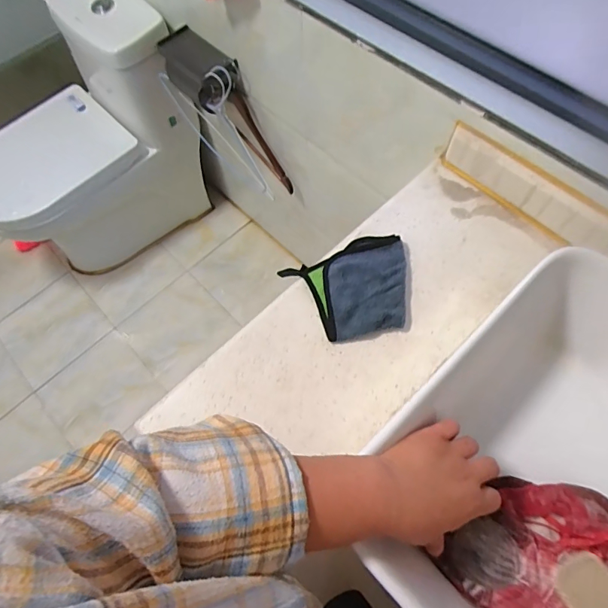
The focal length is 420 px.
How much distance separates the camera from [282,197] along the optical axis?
122.8 centimetres

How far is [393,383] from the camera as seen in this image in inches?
19.79

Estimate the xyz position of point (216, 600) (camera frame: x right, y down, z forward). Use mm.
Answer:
(-47, 159, 227)

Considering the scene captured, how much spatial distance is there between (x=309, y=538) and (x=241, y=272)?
1181 mm

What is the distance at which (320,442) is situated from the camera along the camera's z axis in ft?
1.580

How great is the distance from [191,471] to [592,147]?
569 millimetres

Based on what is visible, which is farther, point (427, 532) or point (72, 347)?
point (72, 347)

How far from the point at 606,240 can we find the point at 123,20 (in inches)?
46.06

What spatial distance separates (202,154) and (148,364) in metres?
0.684

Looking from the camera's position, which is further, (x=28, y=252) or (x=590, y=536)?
(x=28, y=252)

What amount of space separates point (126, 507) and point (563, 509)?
1.296ft

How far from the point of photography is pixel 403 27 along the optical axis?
0.616 metres

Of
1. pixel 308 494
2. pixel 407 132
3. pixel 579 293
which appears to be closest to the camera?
pixel 308 494

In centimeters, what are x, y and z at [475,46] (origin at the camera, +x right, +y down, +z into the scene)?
(23.6, -35.4, 58.0)

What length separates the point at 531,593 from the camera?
372 millimetres

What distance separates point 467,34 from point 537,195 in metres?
0.252

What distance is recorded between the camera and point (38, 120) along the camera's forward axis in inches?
39.62

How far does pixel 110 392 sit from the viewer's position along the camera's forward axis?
4.254 feet

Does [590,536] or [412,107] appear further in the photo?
[412,107]

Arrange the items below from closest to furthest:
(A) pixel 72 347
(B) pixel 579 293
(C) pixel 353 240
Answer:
(B) pixel 579 293 < (C) pixel 353 240 < (A) pixel 72 347

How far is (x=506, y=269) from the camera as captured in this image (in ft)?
1.839

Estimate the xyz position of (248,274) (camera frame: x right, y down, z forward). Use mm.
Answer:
(-187, -100, 1407)

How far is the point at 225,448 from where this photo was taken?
298 millimetres
